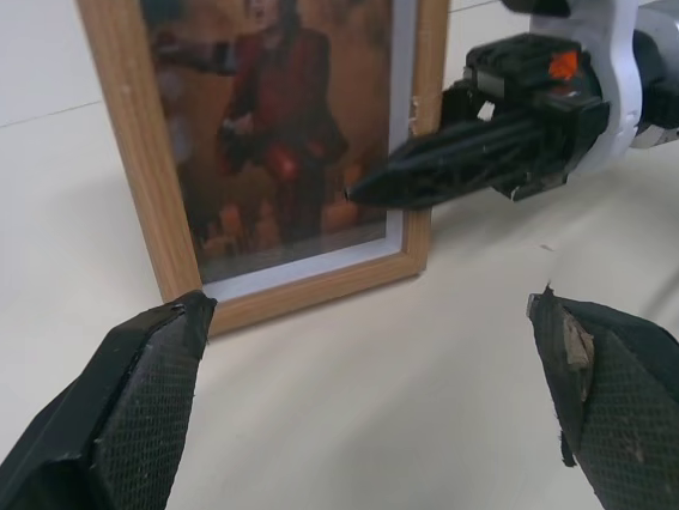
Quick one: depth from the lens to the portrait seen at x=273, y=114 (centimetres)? 15.8 cm
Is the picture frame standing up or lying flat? The picture frame is standing upright.
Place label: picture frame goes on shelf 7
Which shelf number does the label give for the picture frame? The label says the picture frame goes on shelf 7.
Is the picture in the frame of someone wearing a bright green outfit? No, the outfit is red.
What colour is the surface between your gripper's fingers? White or off-white.
